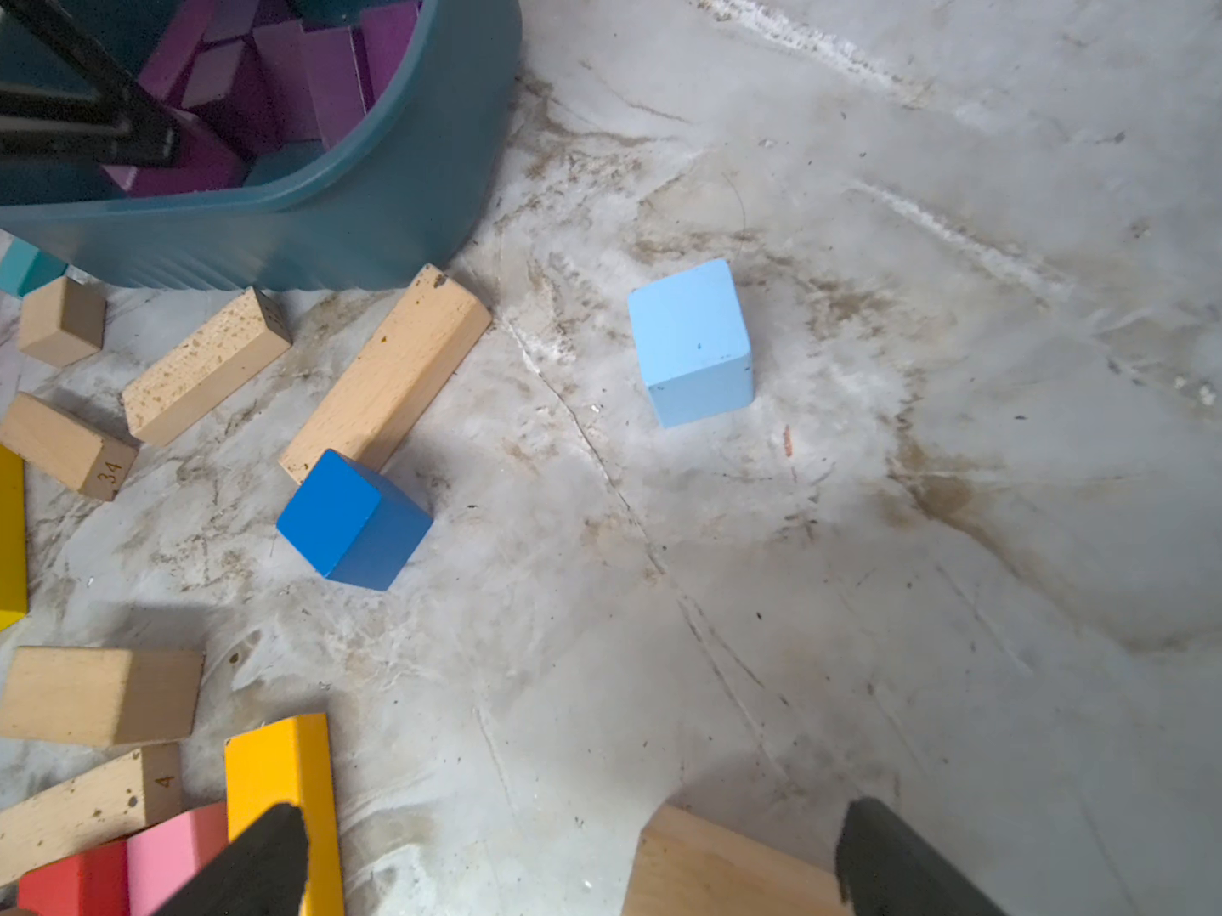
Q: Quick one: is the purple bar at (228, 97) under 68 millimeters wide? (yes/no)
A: yes
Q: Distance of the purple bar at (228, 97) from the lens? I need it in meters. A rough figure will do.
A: approx. 0.25 meters
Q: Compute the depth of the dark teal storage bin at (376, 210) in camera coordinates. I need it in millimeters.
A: approx. 185 millimeters
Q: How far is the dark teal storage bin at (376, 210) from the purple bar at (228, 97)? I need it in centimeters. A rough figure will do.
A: approx. 13 centimeters
